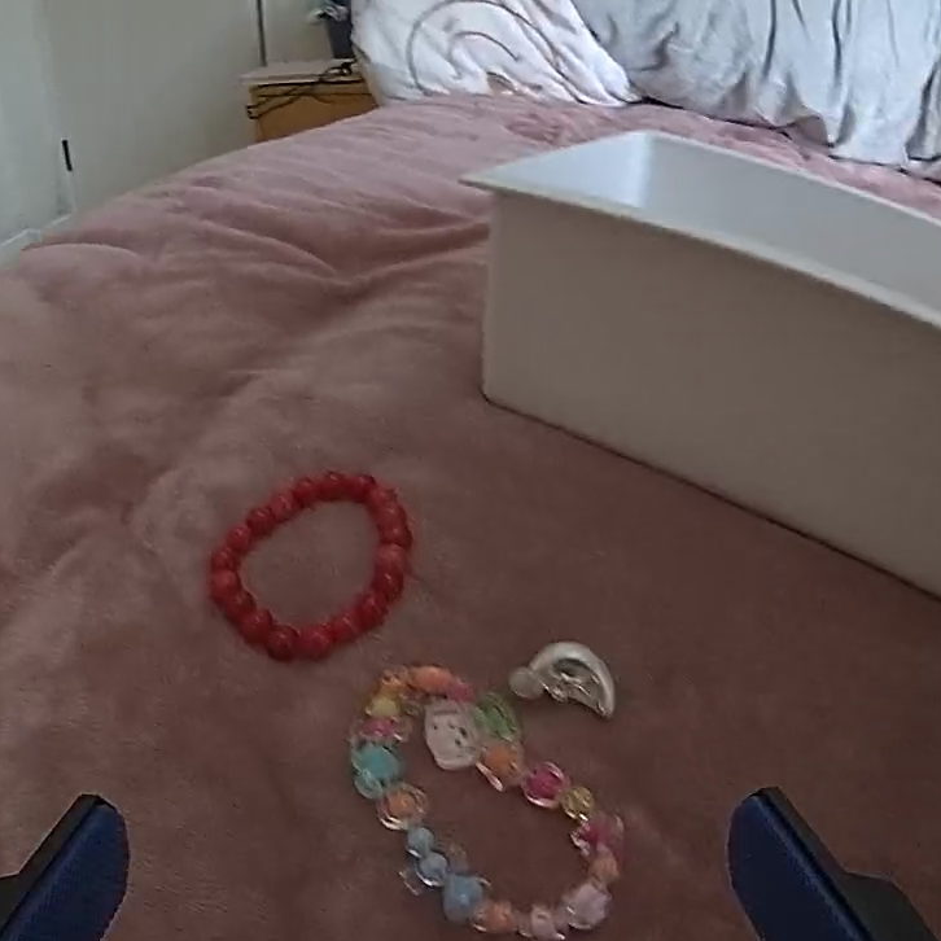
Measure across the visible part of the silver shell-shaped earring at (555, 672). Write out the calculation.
Physical span ≈ 2.6 cm
Endpoints: (524, 665), (614, 686)
Apparent span = sqrt((614 - 524)^2 + (686 - 665)^2) = 92 px
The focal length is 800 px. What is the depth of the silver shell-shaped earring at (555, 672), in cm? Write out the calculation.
Depth = focal length * physical span / apparent span = 800 * 2.6 / 92 = 22.6 cm
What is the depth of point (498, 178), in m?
0.253
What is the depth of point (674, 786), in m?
0.197
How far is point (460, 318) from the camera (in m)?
0.365
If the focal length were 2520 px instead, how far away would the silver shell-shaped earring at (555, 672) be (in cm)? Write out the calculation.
Depth = focal length * physical span / apparent span = 2520 * 2.6 / 92 = 71.2 cm
